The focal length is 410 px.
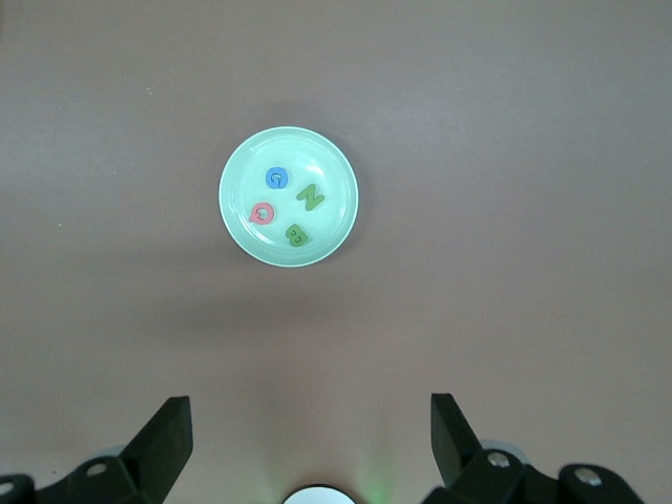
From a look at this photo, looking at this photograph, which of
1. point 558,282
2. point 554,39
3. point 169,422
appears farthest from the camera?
point 558,282

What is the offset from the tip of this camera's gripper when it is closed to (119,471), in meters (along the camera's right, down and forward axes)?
(-0.045, -0.004, -0.061)

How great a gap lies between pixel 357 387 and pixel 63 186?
1.801 feet

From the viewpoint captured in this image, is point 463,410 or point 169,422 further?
point 463,410

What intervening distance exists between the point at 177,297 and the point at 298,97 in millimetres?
355

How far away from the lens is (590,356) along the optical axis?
63.7 cm

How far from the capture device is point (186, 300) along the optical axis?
63.5 centimetres

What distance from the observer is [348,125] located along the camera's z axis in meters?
0.579

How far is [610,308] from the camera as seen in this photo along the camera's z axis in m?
0.621

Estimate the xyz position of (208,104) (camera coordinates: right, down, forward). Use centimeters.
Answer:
(-18.6, -21.3, 57.8)

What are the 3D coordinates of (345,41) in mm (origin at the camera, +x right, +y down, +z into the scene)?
(10, -292, 557)

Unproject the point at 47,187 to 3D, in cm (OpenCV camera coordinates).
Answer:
(-43.8, -10.0, 60.6)

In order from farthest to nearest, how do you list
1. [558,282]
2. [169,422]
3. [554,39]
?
[558,282]
[554,39]
[169,422]

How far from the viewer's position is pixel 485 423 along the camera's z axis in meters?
0.663

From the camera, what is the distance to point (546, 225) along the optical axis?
0.598 meters

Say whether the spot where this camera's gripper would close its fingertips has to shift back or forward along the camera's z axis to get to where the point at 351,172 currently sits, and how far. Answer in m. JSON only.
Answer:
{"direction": "forward", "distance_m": 0.404}

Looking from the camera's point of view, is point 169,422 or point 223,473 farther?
point 223,473

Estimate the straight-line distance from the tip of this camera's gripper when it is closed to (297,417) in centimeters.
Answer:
55.1

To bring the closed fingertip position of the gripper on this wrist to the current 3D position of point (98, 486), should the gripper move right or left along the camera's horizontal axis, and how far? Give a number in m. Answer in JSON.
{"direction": "left", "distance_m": 0.047}

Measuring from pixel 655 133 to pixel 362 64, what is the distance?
425 millimetres

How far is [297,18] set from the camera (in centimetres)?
55.2

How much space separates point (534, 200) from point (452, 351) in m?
0.261

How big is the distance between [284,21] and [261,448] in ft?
2.177

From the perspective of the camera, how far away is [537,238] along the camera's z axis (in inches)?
23.72

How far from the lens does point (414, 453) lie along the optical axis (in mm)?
677

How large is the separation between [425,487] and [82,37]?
877 millimetres
